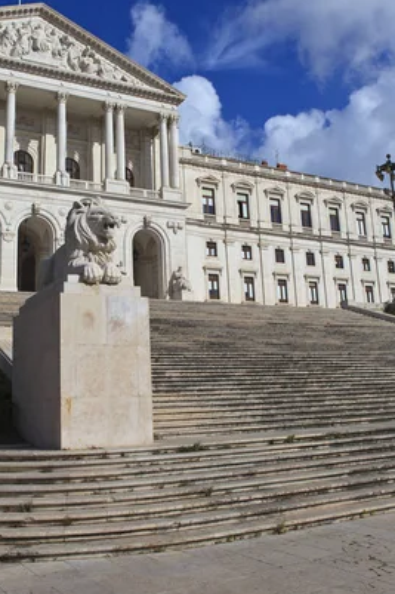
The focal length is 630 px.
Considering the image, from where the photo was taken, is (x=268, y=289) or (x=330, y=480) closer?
(x=330, y=480)

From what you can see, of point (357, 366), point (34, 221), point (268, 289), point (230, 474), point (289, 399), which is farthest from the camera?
point (268, 289)

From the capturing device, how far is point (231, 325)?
26.7m

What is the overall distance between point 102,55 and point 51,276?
38.9 metres

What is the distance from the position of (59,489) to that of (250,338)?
15636 mm

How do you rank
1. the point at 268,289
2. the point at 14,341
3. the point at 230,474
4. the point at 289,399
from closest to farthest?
the point at 230,474
the point at 14,341
the point at 289,399
the point at 268,289

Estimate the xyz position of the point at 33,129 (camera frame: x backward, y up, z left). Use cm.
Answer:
(-4567, 1236, 1214)

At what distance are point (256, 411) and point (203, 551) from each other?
23.2ft

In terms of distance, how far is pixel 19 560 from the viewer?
281 inches

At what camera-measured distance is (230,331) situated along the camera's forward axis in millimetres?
24855

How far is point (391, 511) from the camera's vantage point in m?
9.52

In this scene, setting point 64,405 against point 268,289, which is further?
point 268,289

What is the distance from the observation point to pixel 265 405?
15.1 metres

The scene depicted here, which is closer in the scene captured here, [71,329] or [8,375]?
[71,329]

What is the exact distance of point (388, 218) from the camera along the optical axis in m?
65.4

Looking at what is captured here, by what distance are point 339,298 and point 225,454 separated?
5067cm

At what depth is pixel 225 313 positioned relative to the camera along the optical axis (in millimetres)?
30318

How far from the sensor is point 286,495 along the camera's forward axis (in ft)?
30.6

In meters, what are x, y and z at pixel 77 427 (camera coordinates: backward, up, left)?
(-10.03, -2.04, 1.88)

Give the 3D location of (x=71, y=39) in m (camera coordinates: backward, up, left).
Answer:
(-45.08, 18.94, 9.25)

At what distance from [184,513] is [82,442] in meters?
2.30

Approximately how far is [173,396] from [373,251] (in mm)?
51640

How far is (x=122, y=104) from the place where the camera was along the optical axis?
151 ft
